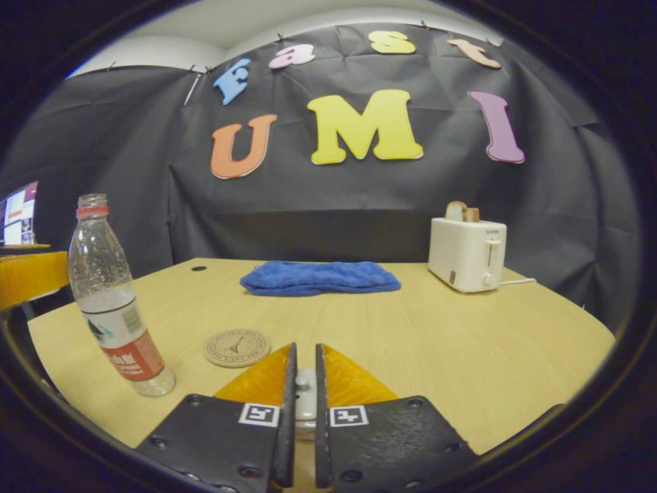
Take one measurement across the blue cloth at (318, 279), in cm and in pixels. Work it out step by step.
True size ≈ 34.9 cm
Edge pixels: (241, 279), (396, 279)
Size in pixels = 396 − 241 = 155 px
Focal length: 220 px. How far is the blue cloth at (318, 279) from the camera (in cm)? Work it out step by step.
Depth = focal length × true size / size in pixels = 220 × 34.9 / 155 = 49.5 cm
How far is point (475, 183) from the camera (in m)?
0.48
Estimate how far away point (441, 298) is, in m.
0.37
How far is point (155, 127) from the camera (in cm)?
70.4
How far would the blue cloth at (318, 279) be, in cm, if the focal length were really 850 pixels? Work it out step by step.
Depth = focal length × true size / size in pixels = 850 × 34.9 / 155 = 191.4 cm
